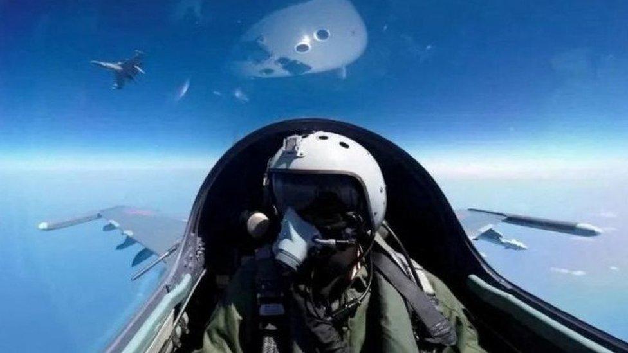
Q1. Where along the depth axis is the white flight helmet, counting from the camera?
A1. 94.3 centimetres

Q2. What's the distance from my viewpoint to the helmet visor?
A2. 94.2 centimetres

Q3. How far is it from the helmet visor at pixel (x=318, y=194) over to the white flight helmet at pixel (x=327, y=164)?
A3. 7.1 centimetres

